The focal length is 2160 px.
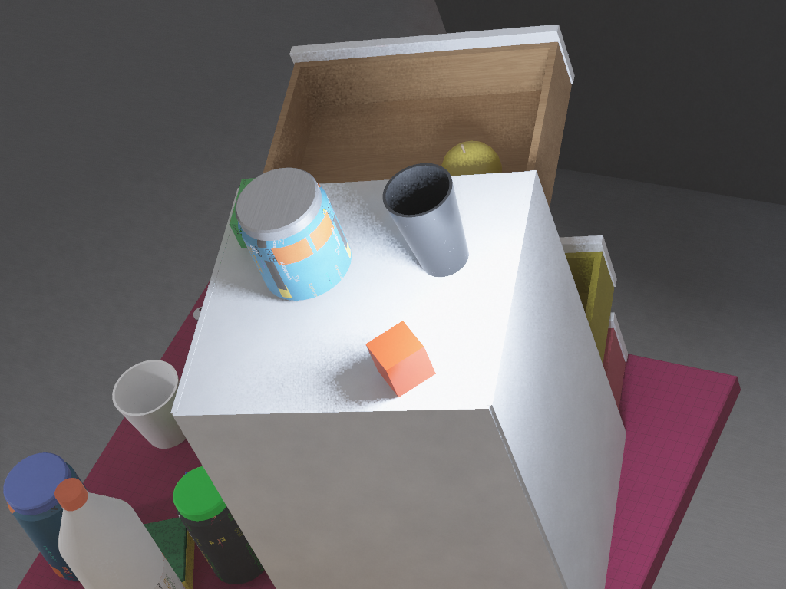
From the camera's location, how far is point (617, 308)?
3640 millimetres

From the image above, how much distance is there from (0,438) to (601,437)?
1799mm

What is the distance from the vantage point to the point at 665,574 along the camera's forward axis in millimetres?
3277

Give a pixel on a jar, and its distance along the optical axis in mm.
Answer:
(292, 234), 2012 mm

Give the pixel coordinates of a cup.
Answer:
(150, 401)

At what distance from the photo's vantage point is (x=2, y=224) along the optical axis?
4.219 meters

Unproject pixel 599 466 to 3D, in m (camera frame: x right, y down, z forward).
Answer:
(0.221, 0.184, 2.301)

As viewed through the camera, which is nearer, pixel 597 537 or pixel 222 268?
pixel 222 268

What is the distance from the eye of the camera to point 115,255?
13.362 feet

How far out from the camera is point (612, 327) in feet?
7.981

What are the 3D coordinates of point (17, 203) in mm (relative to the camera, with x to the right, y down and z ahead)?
(-740, -179, 4246)

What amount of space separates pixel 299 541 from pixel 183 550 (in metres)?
0.319

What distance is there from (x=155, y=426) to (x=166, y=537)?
0.493 ft

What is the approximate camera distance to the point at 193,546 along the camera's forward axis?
2486 mm

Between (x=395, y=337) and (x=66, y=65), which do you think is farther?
(x=66, y=65)

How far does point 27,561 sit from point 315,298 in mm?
1723

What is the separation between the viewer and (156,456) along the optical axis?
8.527ft

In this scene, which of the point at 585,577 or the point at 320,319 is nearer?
the point at 320,319

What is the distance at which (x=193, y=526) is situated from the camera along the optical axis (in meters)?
2.352
